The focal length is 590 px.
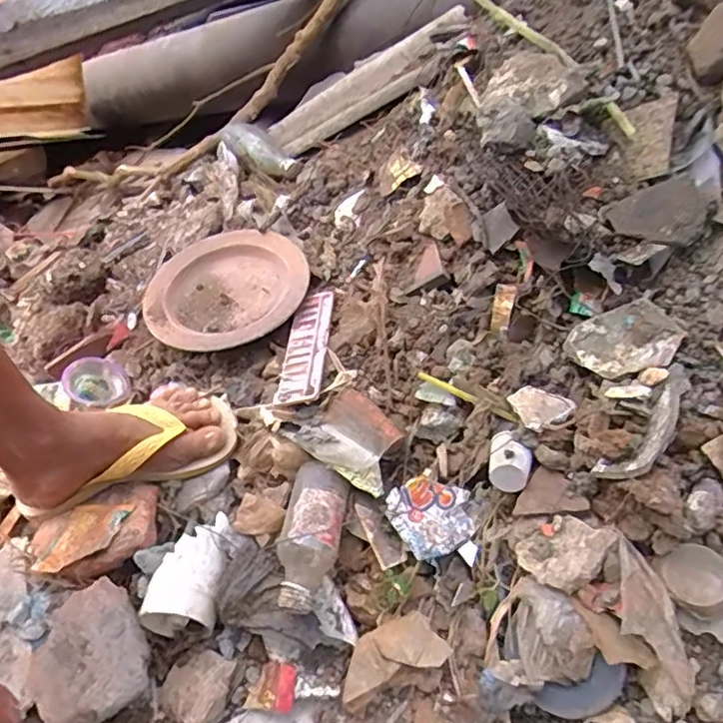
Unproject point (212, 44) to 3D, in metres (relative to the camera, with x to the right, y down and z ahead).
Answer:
(-0.302, -0.642, 1.200)

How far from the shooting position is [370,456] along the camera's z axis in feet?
1.73

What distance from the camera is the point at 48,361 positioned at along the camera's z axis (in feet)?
2.49

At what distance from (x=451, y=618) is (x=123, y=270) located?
25.46 inches

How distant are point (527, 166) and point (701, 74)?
6.05 inches

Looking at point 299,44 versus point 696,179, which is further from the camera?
point 299,44

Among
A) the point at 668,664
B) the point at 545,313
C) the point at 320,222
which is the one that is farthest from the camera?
the point at 320,222

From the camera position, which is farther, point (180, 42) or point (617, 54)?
point (180, 42)

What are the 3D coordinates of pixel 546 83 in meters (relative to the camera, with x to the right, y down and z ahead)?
(0.163, -0.245, 0.522)

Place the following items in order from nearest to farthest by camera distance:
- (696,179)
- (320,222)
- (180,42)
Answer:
1. (696,179)
2. (320,222)
3. (180,42)

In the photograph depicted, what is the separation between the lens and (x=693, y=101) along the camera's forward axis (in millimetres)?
475

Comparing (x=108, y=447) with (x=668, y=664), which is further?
(x=108, y=447)

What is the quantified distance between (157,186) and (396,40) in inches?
19.73

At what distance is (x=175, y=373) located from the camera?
0.69m

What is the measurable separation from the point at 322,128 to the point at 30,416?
0.61m

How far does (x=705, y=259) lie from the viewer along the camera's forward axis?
480 millimetres

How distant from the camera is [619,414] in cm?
46.4

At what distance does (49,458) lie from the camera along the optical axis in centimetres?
55.7

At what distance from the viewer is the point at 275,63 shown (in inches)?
39.25

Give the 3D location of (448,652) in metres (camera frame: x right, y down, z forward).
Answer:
(0.070, 0.233, 0.474)

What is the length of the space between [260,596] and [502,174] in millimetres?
419

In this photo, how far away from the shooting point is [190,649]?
0.53 metres

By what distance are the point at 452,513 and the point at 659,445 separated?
7.21 inches
